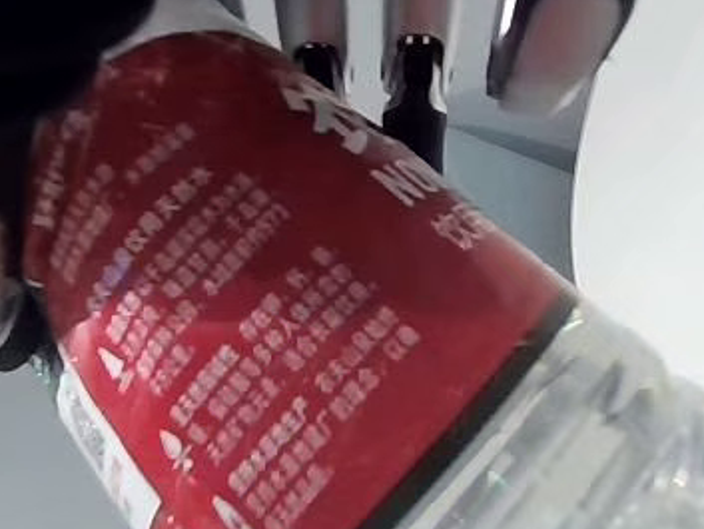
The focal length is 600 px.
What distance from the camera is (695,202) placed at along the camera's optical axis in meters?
0.34

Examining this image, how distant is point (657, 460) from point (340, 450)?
0.03 m

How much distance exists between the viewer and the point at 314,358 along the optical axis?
65 millimetres

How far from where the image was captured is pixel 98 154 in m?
0.07

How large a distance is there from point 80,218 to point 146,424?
26mm

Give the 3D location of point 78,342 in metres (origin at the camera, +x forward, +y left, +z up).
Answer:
(0.074, 0.034, -0.009)

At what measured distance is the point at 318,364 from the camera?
6.5 centimetres

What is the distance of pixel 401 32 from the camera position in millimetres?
132

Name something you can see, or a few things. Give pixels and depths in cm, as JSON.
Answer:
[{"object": "bottle", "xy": [375, 420], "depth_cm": 6.3}]

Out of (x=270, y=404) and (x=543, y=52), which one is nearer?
(x=270, y=404)

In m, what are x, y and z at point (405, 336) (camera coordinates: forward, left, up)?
(0.065, -0.006, -0.007)

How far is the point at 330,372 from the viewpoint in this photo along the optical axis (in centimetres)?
6.5

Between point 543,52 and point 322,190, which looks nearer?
point 322,190

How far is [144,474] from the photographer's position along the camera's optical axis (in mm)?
70

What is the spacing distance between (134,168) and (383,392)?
0.04 m

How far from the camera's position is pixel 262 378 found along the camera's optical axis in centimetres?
6.6
